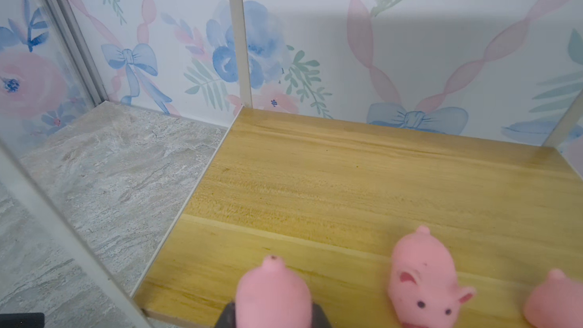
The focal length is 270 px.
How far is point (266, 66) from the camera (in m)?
0.471
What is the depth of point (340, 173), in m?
0.211
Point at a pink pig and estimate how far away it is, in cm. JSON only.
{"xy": [426, 294], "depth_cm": 12.1}
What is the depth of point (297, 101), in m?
0.489
